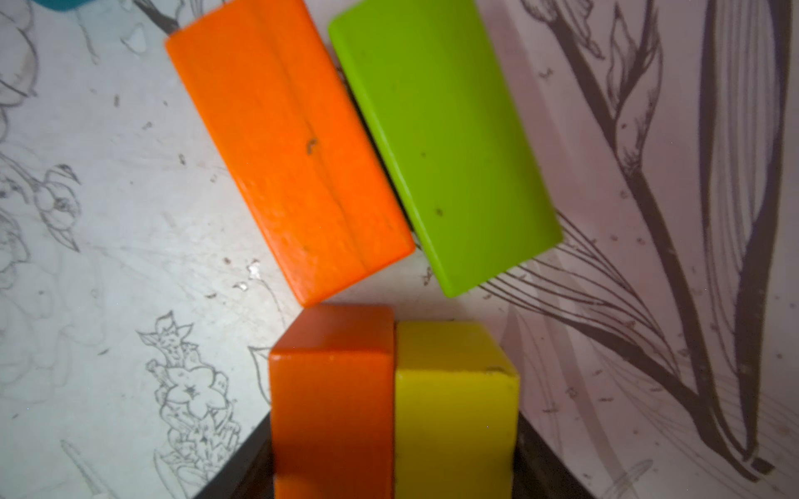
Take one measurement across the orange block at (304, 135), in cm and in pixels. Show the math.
Actual size ~ 2.9 cm
Opposite edges: (231, 174), (355, 110)
Size in pixels = sqrt((355 - 231)**2 + (174 - 110)**2) = 140 px
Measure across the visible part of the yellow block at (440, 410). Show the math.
Actual size ~ 2.9 cm
Opposite edges: (395, 410), (517, 410)
Size in pixels = 517 - 395 = 122 px
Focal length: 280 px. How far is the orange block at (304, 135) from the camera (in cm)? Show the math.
Distance from the camera = focal length * actual size / size in pixels = 280 * 2.9 / 140 = 5.8 cm
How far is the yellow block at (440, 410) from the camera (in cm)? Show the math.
Distance from the camera = focal length * actual size / size in pixels = 280 * 2.9 / 122 = 6.7 cm
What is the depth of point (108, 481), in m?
0.103
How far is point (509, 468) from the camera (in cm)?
6.7
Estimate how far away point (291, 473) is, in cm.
6.7
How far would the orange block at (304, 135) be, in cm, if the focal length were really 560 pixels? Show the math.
Distance from the camera = focal length * actual size / size in pixels = 560 * 2.9 / 140 = 11.6 cm
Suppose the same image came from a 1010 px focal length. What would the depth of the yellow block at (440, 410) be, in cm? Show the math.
Distance from the camera = focal length * actual size / size in pixels = 1010 * 2.9 / 122 = 24.0 cm
